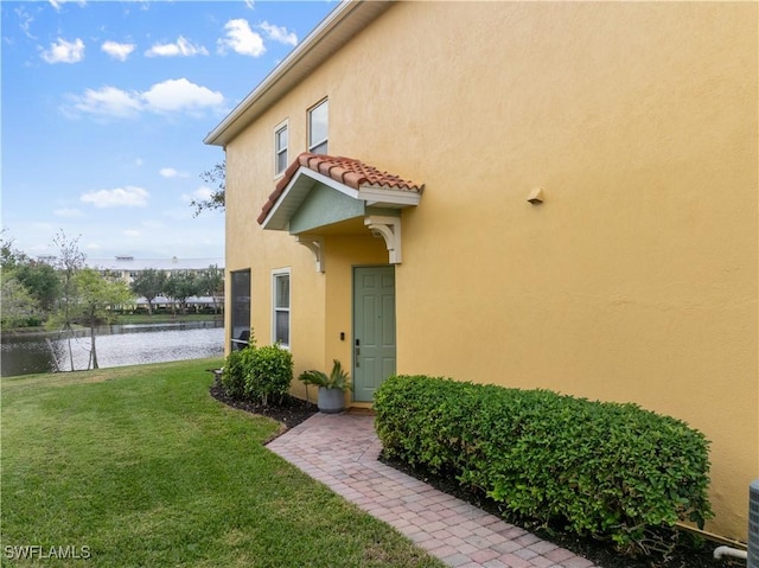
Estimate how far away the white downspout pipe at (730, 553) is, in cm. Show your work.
Endpoints: (712, 552), (747, 553)
Actual span ≈ 24.3 cm
Span in the image = √((747 - 712)² + (553 - 552)²) = 35 px
Focal length ≈ 470 px
Depth = focal length · actual span / span in the image = 470 · 24.3 / 35 = 326.3 cm
